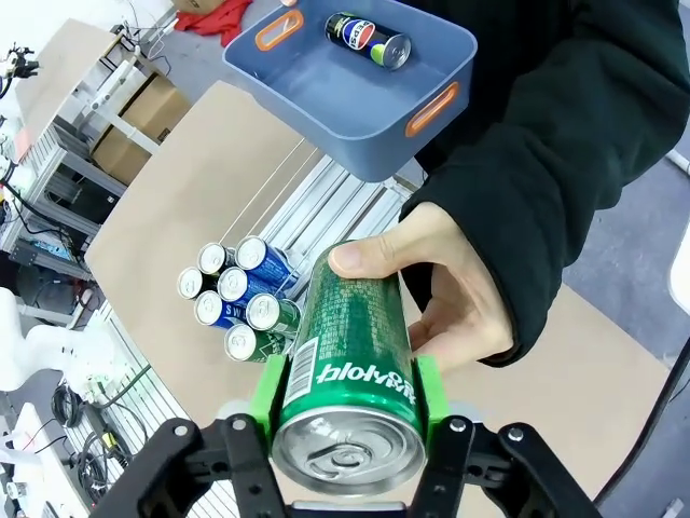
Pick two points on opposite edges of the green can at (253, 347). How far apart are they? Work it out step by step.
True size ~ 4.3 cm
Endpoints: (253, 362), (255, 331)
Size in pixels = sqrt((255 - 253)**2 + (362 - 331)**2) = 31 px
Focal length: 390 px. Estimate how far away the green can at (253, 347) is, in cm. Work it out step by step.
Distance = focal length * true size / size in pixels = 390 * 4.3 / 31 = 54.1 cm
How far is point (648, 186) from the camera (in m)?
1.334
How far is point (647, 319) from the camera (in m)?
1.222
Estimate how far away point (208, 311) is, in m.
0.546
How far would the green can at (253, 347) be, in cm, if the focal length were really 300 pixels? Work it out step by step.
Distance = focal length * true size / size in pixels = 300 * 4.3 / 31 = 41.6 cm
